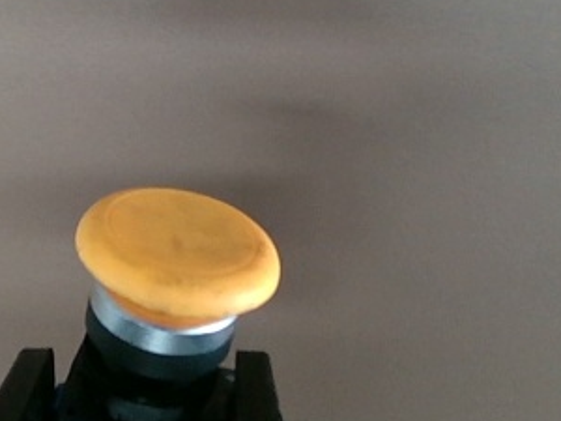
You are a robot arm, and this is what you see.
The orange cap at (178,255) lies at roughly 132 millimeters from the camera.
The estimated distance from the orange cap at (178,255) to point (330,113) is 162 millimeters.
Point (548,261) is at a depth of 306 millimeters.
